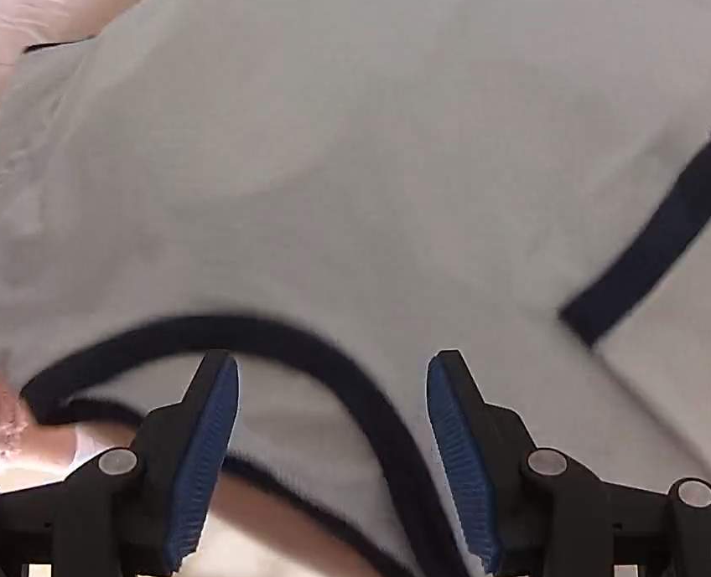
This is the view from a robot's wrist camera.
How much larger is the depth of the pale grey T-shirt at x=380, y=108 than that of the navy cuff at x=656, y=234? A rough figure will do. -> 3 centimetres.
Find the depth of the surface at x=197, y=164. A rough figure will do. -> 21 centimetres.
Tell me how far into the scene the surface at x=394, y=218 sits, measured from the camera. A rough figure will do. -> 19 centimetres.
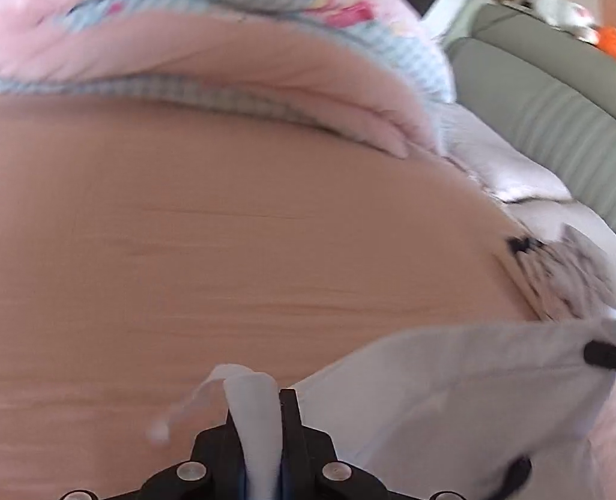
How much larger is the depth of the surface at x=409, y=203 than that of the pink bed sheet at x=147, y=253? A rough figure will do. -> 24 centimetres.
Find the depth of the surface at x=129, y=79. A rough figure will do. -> 54 centimetres.
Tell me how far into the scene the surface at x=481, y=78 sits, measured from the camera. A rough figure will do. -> 114 centimetres.
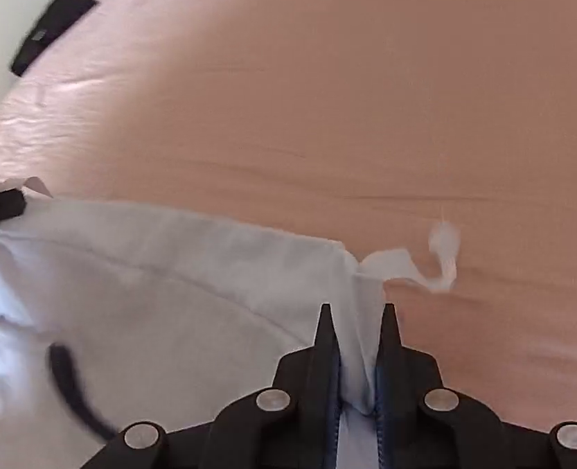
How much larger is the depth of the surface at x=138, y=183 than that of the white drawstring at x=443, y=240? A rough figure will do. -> 15 centimetres.
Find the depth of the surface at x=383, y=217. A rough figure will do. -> 25 centimetres.
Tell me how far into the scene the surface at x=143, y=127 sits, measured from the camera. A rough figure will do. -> 43 centimetres.
